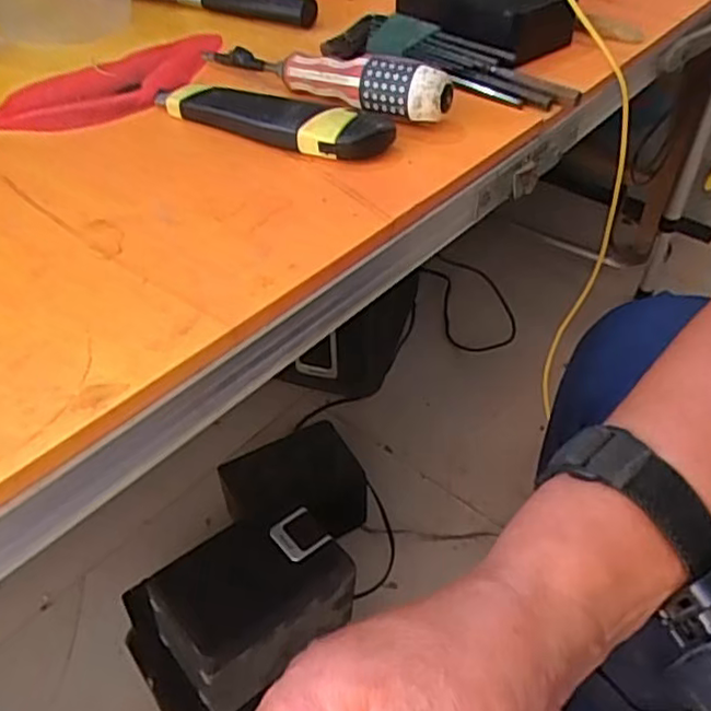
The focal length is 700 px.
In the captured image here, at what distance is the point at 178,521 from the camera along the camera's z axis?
82.5cm

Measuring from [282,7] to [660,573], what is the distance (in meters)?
0.469

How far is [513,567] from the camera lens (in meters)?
0.238

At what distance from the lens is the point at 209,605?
1.750ft

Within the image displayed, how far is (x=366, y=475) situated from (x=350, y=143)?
546mm

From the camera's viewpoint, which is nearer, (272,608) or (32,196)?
(32,196)

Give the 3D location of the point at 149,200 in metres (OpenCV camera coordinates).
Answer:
(-0.107, -0.081, 0.365)

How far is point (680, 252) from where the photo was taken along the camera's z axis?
1.091 meters

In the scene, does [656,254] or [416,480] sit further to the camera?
[656,254]

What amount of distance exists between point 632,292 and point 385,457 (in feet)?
1.678

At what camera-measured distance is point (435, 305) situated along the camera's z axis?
103.8cm

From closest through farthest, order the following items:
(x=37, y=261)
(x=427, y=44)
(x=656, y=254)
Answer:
(x=37, y=261) < (x=427, y=44) < (x=656, y=254)

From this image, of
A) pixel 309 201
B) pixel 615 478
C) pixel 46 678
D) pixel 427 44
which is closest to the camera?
pixel 615 478

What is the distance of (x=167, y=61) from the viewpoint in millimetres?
483

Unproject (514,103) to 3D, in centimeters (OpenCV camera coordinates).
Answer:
(10.1, -16.0, 44.6)

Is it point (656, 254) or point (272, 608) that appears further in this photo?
point (656, 254)

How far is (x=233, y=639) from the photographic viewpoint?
0.527 meters

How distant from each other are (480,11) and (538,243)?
0.649m

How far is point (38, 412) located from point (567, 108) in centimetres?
36.0

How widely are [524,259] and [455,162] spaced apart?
67.6 cm

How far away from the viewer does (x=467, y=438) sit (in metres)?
0.946

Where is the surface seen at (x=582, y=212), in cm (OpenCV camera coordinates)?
(44.4, -27.9, 137.4)

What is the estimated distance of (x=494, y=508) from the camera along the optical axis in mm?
844
